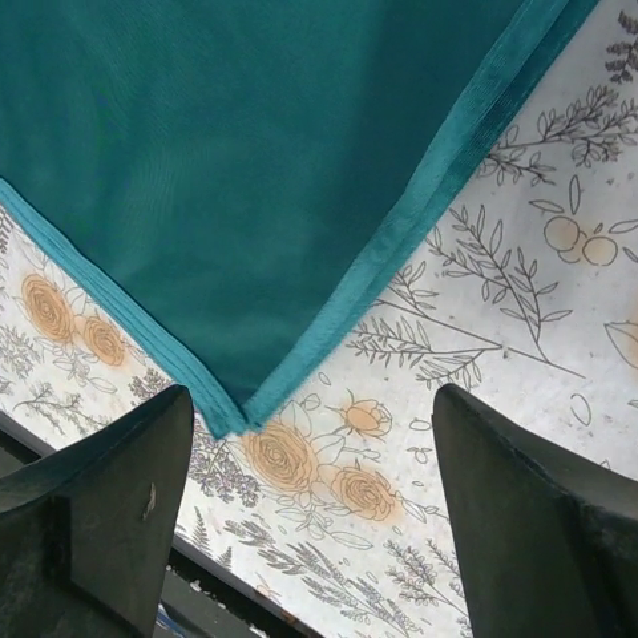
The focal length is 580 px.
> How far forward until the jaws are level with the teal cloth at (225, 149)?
Approximately 8.8cm.
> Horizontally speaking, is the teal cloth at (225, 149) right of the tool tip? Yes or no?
no
